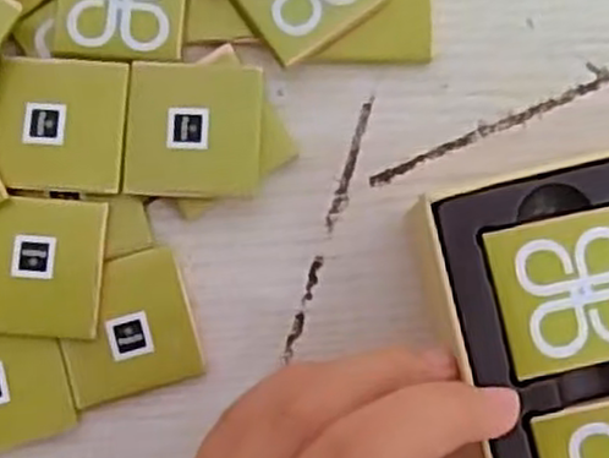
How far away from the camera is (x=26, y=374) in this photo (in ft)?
0.775

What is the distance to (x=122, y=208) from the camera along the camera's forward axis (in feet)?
0.790

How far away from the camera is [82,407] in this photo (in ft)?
0.781

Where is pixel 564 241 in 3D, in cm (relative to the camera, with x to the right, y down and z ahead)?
(6.2, 0.3, 21.4)

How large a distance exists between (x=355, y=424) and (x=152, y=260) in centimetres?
8.3

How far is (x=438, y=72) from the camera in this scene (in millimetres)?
251

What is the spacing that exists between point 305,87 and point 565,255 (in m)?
0.086

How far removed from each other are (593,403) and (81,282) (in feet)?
0.433

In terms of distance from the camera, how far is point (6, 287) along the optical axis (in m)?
0.233

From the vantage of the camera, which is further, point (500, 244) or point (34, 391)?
point (34, 391)

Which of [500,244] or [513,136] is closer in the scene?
[500,244]

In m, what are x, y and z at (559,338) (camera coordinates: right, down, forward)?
(0.060, 0.026, 0.212)

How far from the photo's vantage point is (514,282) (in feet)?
0.700

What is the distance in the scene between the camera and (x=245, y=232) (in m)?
0.244

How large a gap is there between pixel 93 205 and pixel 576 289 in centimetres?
12.6

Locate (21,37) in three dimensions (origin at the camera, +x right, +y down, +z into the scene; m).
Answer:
(-0.080, -0.054, 0.245)

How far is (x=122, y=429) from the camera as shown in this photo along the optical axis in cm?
23.8

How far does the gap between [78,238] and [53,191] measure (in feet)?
0.048

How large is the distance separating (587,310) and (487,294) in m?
0.024

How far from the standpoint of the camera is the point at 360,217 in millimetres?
247
